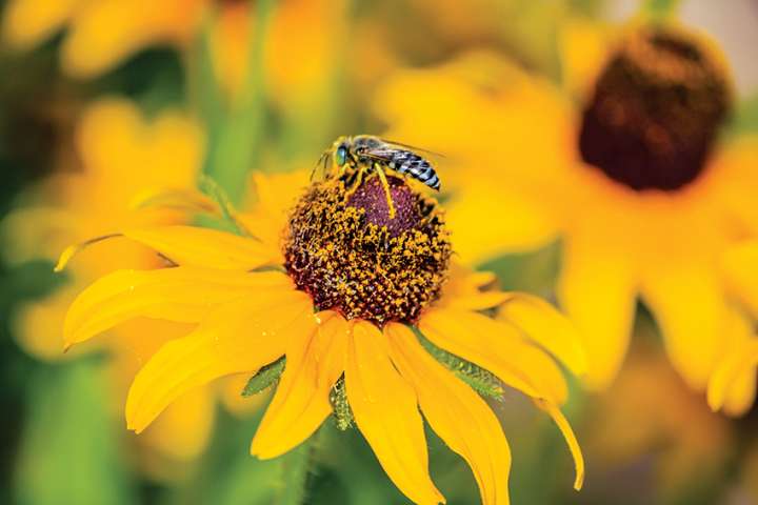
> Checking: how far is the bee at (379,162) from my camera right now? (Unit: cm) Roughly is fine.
17 cm.
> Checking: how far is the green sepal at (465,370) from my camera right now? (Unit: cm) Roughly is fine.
16 cm.
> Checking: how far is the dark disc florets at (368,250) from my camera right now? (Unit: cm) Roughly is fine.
16 cm.
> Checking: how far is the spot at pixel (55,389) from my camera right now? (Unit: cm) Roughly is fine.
23 cm.
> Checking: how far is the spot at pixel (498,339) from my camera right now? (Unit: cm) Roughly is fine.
16 cm.
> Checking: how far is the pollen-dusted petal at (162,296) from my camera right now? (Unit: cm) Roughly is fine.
15 cm.
